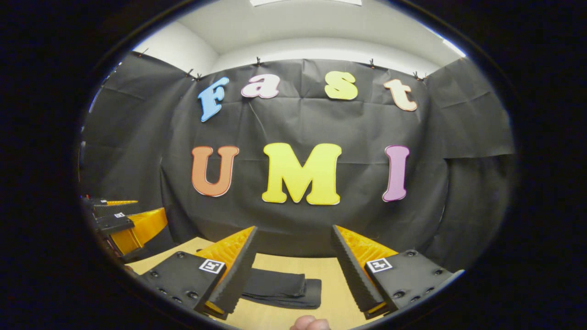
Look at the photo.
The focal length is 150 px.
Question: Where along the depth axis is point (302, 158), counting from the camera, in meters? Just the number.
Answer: 0.662

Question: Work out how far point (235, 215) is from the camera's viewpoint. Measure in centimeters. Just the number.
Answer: 66.1

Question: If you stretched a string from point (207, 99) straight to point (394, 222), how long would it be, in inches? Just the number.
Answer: 53.6

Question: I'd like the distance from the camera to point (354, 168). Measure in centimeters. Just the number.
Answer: 62.6

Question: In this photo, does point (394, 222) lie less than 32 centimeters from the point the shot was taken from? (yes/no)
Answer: No.

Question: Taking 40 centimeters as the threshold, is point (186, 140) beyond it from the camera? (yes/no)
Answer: Yes.

